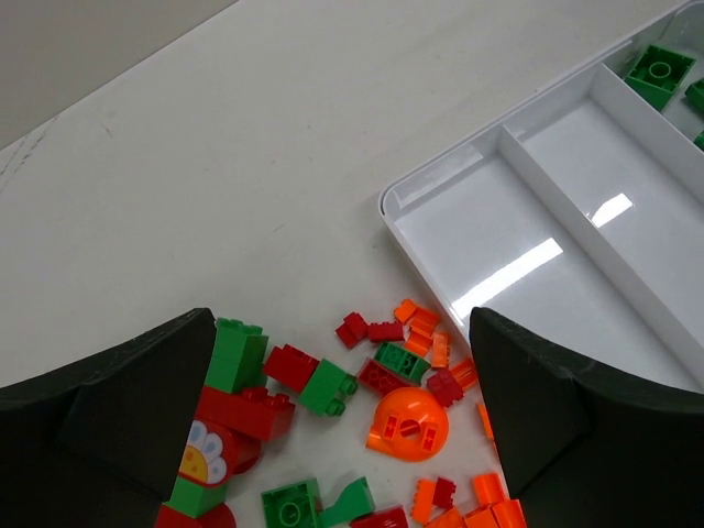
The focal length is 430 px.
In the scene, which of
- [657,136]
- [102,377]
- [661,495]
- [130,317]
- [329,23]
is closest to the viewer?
[661,495]

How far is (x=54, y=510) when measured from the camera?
74 millimetres

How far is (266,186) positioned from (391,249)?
4.89 inches

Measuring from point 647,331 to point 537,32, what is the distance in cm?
26.0

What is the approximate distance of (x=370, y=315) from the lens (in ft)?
1.019

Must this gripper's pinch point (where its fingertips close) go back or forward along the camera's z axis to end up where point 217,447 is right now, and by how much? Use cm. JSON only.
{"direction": "forward", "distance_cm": 11.1}

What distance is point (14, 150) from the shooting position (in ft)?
1.466

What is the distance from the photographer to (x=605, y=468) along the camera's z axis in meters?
0.069

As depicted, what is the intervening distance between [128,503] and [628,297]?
0.936 ft

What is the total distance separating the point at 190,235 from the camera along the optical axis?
366mm

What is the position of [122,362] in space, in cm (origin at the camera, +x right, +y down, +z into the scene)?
(-5.2, 2.1, 9.6)

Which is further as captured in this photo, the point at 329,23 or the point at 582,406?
the point at 329,23

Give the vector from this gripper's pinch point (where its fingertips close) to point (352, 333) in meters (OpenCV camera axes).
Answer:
(0.004, 0.028, 0.151)

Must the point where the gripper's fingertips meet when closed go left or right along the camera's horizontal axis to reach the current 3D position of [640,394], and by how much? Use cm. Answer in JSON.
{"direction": "right", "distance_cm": 5.4}

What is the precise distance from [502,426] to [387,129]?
0.959ft

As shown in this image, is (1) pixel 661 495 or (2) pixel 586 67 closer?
(1) pixel 661 495

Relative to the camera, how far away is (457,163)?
308 millimetres

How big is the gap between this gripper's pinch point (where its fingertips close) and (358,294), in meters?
0.169

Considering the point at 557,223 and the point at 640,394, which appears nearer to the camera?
the point at 640,394

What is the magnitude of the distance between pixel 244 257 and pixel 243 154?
0.330 ft

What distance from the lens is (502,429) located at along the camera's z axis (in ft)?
0.386

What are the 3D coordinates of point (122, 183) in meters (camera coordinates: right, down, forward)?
(-0.219, -0.082, 0.403)

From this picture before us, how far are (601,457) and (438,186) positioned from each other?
26.7 cm

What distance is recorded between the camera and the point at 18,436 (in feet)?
0.214

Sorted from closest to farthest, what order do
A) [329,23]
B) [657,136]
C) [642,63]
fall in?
[657,136]
[642,63]
[329,23]

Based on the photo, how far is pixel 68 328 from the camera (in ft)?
1.184

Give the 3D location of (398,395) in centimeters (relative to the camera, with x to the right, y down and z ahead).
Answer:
(2.7, 7.9, 27.1)
